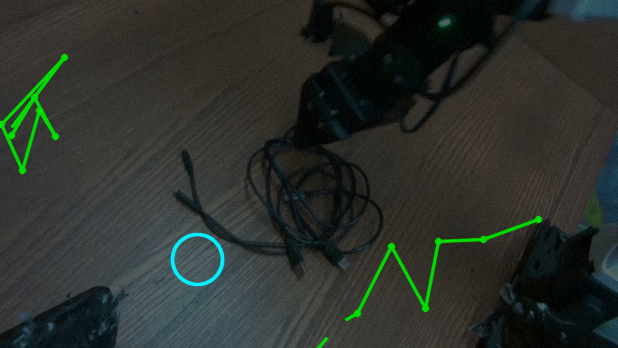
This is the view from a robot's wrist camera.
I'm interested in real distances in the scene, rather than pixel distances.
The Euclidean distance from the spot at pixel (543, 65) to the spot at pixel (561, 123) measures 15 centimetres.
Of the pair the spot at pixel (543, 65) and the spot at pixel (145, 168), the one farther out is the spot at pixel (543, 65).
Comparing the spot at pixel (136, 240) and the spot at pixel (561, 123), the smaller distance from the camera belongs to the spot at pixel (136, 240).
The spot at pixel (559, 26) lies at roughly 80 centimetres from the camera.
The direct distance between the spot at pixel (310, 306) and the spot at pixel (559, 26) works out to 76 centimetres.
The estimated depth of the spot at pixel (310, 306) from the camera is 47 centimetres.
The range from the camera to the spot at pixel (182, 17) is 63 centimetres.
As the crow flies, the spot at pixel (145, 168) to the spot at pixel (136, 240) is 9 centimetres.
